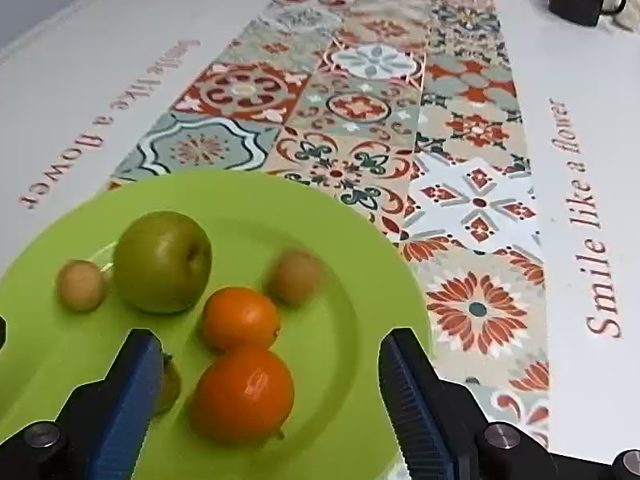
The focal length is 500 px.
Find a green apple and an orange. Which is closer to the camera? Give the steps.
Green apple: at (163, 260), depth: about 21.9 cm
Orange: at (243, 398), depth: about 17.6 cm
Compare the depths: 17.6 < 21.9
Closer to the camera: orange
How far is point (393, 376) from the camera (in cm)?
10.9
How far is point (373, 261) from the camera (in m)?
0.249
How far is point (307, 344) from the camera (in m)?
0.229
